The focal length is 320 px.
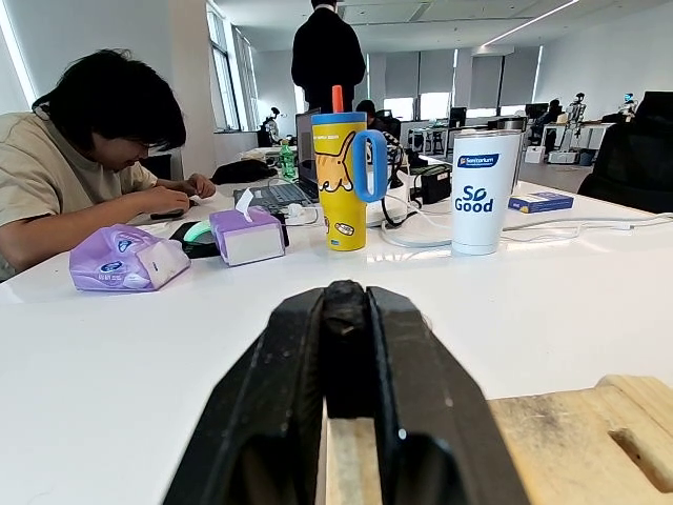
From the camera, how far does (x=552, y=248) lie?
16.66 inches

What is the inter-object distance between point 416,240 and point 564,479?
0.372 m

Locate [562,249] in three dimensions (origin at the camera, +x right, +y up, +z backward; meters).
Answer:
(0.286, 0.032, -0.418)

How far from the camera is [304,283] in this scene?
38.2 centimetres

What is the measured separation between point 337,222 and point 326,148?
9.9 centimetres

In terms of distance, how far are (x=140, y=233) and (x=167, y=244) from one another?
0.033m

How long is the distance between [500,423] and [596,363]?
4.80 inches

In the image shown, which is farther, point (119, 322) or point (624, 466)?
point (119, 322)

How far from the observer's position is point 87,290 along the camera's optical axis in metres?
0.400

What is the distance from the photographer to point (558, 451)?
0.153 m

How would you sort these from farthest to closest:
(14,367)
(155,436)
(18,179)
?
(18,179) > (14,367) > (155,436)

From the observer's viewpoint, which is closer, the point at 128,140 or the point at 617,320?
the point at 617,320

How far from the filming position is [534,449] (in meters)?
0.155

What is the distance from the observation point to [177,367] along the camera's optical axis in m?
0.258

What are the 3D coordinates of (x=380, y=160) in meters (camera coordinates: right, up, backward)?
(0.049, 0.152, -0.424)

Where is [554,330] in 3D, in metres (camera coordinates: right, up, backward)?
(0.178, -0.048, -0.269)

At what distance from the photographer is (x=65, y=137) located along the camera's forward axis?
737 mm

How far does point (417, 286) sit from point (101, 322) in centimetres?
33.7

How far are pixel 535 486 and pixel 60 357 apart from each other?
36.4 centimetres

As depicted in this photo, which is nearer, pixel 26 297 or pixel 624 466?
pixel 624 466

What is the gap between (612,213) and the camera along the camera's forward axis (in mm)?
536

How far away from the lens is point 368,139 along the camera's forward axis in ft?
1.375

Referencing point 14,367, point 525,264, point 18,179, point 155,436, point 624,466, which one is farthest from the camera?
point 18,179
